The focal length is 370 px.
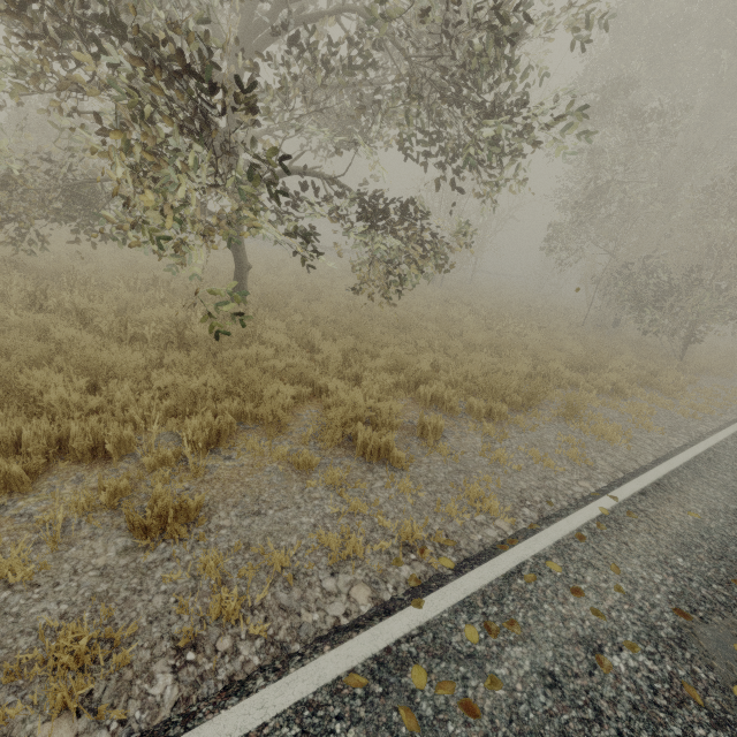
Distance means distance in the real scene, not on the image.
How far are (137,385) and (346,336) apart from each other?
5.54 m

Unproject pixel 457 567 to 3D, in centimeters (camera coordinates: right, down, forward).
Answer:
(86, 192, 355)

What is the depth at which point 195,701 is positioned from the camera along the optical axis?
2258 millimetres

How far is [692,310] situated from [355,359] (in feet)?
46.8

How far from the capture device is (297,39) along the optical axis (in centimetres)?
548

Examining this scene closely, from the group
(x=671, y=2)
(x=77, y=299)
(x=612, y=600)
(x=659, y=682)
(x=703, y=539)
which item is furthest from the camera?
(x=671, y=2)

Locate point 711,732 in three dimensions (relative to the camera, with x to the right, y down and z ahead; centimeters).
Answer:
(229, 244, 246)

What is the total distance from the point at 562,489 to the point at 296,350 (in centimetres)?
580

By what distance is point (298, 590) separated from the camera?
10.2 ft

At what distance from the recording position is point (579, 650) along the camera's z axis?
286 cm

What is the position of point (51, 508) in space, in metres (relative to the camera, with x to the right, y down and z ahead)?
(-2.92, 1.29, 3.39)

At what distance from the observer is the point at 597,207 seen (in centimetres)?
1650

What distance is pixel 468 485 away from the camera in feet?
15.5

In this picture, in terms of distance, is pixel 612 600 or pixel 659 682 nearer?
pixel 659 682

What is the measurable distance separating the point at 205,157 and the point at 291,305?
25.2 feet

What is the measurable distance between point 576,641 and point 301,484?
9.61 feet

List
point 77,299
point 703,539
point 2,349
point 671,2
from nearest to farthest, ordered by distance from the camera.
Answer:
point 703,539 < point 2,349 < point 77,299 < point 671,2

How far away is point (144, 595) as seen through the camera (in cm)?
283

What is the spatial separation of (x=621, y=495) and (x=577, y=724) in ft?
11.6

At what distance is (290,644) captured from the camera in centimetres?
267

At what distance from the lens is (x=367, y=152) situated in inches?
243

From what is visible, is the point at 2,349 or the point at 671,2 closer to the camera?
the point at 2,349

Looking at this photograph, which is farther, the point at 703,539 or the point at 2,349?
the point at 2,349
